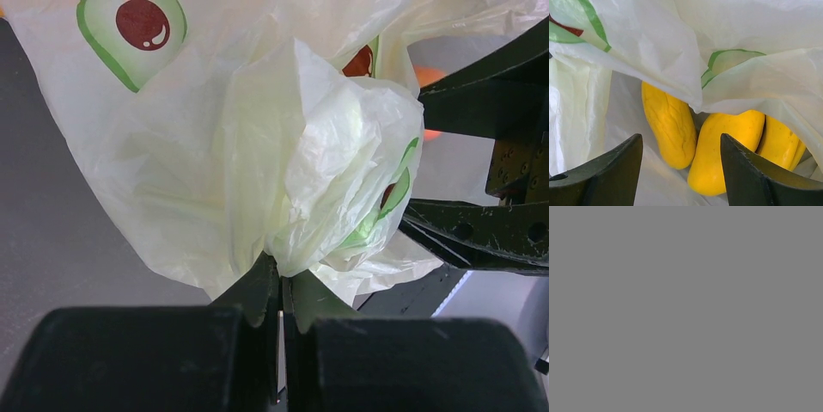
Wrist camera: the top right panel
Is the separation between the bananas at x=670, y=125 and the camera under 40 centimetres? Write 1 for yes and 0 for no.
1
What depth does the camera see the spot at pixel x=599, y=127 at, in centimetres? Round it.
13 centimetres
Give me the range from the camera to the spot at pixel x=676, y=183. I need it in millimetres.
237 millimetres
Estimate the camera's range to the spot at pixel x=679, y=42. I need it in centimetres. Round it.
8 centimetres
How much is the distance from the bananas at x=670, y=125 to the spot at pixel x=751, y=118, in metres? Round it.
0.08 metres
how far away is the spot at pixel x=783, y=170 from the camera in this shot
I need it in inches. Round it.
3 inches
